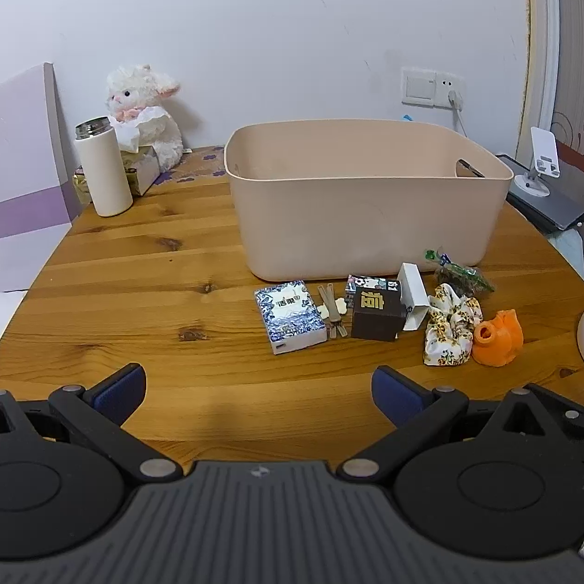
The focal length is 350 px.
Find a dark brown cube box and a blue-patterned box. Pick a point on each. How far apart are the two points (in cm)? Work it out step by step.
Dark brown cube box: at (378, 313), depth: about 27.5 cm
Blue-patterned box: at (289, 317), depth: about 29.4 cm
Offset in the image plane: about 7.3 cm
Depth offset = 29.4 - 27.5 = 1.9 cm
Total distance = sqrt(offset in the image plane^2 + depth offset^2) = sqrt(7.3^2 + 1.9^2) = 7.5 cm
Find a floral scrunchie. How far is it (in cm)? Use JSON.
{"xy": [450, 324], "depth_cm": 27.5}
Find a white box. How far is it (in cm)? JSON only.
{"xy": [412, 295], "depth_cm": 29.0}
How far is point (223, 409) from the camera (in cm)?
25.5
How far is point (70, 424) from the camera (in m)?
0.073
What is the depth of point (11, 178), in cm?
64.8
